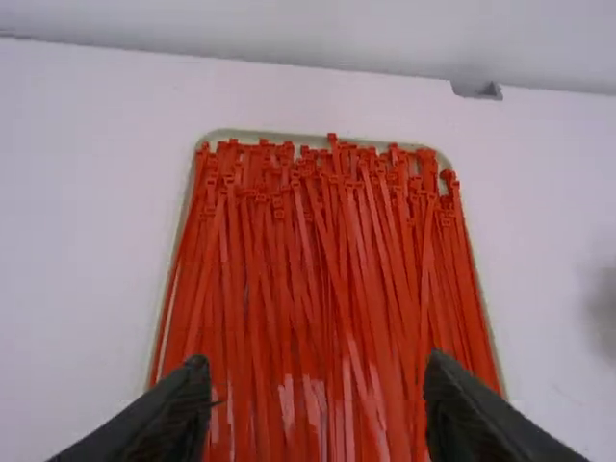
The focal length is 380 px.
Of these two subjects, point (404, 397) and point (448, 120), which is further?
point (448, 120)

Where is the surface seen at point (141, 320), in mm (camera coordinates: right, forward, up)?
(-132, 282, -64)

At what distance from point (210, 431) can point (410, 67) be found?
0.469 m

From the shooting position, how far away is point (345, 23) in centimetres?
44.4

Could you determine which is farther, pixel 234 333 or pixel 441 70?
pixel 441 70

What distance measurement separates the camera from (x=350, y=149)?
1.265ft

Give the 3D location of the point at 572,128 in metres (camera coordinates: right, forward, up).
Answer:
(0.320, 0.466, 0.133)

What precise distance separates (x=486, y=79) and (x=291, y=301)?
420 mm

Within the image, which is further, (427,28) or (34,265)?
(427,28)

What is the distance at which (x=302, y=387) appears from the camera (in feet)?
0.864

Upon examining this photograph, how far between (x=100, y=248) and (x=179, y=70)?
238mm

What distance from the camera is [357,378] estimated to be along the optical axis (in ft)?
0.874

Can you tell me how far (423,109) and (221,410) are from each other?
0.386m

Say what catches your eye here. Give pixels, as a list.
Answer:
- ties (322,279)

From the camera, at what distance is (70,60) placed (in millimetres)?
421

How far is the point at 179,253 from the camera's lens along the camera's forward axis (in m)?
0.305

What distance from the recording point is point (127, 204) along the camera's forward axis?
333 mm

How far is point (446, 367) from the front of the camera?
0.265ft
